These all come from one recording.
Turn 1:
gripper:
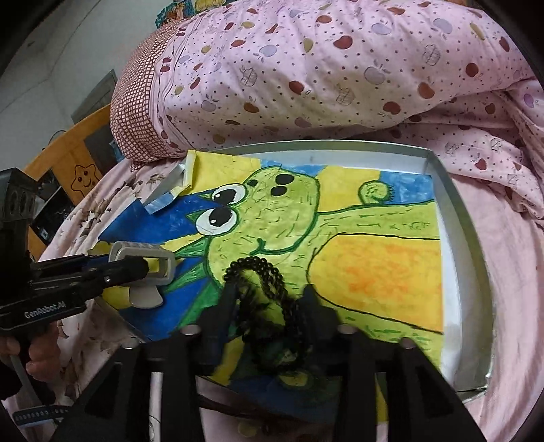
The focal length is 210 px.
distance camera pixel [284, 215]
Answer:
approximately 208 millimetres
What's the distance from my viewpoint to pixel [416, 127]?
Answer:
approximately 204 millimetres
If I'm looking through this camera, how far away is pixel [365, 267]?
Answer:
approximately 150 millimetres
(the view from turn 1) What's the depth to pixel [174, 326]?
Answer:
approximately 153 millimetres
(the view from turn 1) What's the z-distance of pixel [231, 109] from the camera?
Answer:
approximately 223 millimetres
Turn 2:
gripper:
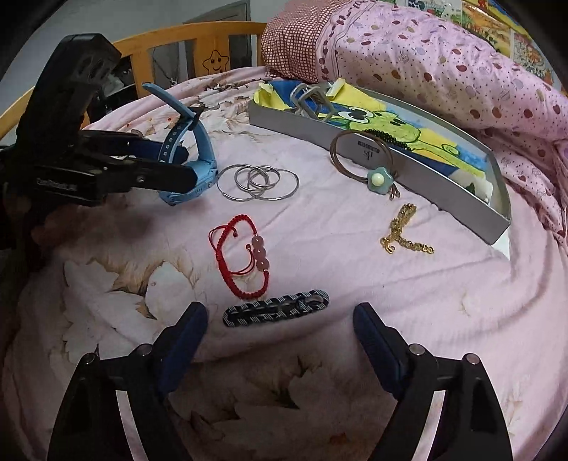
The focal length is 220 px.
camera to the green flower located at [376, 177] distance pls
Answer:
approximately 169 millimetres
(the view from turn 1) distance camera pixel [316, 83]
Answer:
approximately 163 millimetres
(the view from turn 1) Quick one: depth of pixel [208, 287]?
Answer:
approximately 174 millimetres
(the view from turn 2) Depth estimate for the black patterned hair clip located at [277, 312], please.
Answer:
approximately 112 millimetres
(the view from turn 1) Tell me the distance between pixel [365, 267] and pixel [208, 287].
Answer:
approximately 132 millimetres
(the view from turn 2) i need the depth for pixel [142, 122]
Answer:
approximately 298 millimetres
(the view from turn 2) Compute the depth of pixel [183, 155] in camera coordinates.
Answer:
approximately 182 millimetres
